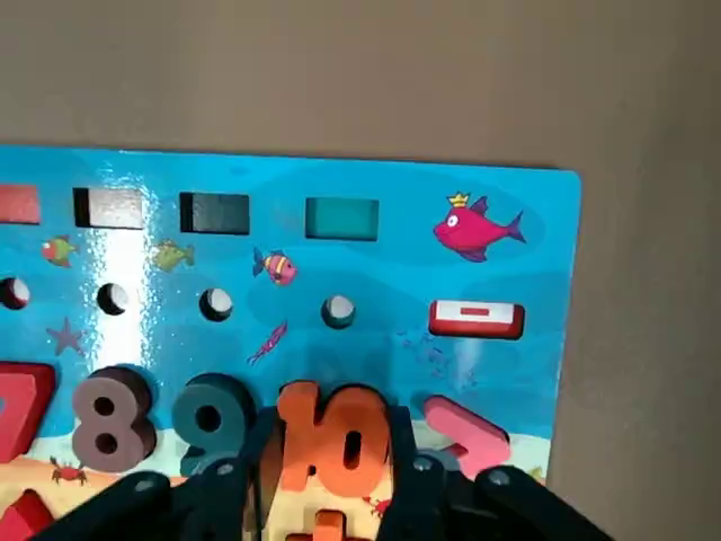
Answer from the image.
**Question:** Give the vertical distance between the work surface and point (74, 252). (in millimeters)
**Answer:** It's 0mm up.

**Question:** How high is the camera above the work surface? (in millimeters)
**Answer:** The camera is at 156mm.

